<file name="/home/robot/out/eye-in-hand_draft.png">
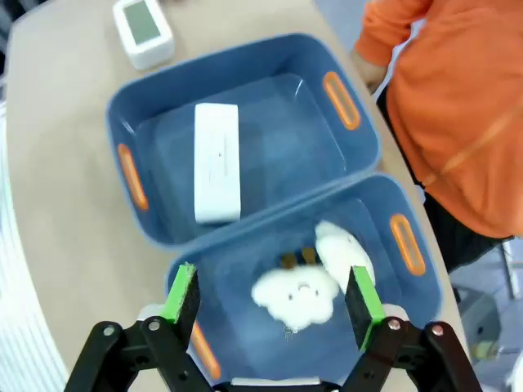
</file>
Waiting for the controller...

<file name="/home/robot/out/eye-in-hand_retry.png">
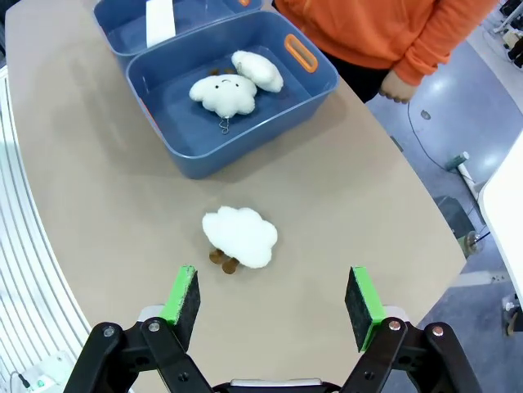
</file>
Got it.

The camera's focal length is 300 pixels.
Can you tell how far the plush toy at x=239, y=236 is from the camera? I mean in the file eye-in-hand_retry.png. approx. 15.0 inches
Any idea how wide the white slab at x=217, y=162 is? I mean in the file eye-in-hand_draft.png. approx. 1.8 inches
